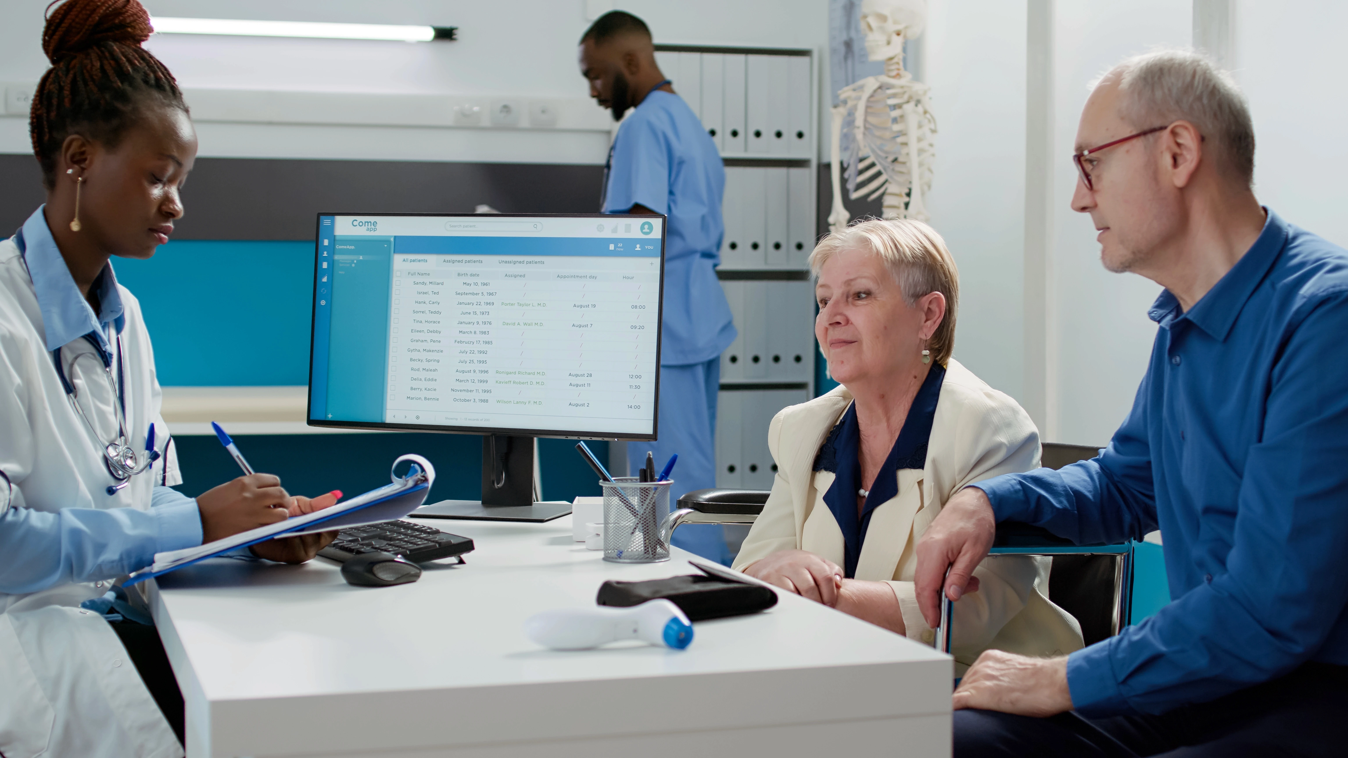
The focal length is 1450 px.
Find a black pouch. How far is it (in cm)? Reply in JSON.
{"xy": [692, 595], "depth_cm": 130.7}
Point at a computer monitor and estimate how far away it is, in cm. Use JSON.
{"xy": [488, 335], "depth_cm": 200.4}
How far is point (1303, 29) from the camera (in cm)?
241.6
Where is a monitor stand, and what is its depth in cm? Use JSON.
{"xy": [502, 487], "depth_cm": 210.1}
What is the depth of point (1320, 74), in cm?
239.2
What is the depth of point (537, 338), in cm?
198.6
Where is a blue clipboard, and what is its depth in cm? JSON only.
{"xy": [317, 519], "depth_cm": 145.0}
